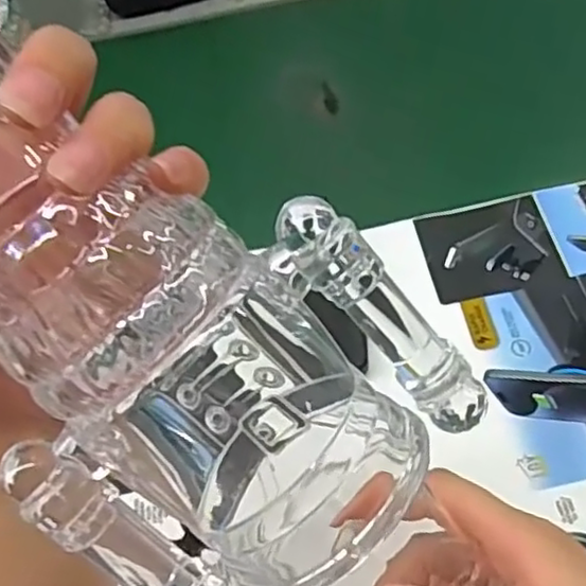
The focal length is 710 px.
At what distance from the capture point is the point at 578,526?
0.389 meters

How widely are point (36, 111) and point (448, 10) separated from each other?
0.591 metres

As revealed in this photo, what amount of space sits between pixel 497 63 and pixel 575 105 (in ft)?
0.276

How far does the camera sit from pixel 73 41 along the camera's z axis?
0.623 feet

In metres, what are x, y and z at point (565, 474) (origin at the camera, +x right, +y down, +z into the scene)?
(0.164, 0.109, 0.407)

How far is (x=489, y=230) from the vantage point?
512mm

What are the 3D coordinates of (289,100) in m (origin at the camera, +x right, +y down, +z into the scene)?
(-0.001, -0.166, 0.623)

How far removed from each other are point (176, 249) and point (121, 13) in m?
0.599

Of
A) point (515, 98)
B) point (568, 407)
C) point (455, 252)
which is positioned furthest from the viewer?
point (515, 98)

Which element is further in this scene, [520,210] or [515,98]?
[515,98]

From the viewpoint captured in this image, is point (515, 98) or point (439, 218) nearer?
point (439, 218)

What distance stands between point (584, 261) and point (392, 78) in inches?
10.47

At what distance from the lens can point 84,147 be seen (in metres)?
0.173

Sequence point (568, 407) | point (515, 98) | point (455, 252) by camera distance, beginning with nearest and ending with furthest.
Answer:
point (568, 407) < point (455, 252) < point (515, 98)

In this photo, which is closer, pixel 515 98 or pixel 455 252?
pixel 455 252

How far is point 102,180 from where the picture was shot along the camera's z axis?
17.5 centimetres

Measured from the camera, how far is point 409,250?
508 millimetres

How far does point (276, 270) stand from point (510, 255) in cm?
33.2

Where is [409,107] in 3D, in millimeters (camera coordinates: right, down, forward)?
(107, -169, 645)

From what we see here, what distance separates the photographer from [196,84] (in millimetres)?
611

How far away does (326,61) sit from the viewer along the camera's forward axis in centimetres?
64.8

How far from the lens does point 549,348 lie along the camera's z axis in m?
0.454

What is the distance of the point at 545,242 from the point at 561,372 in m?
0.104
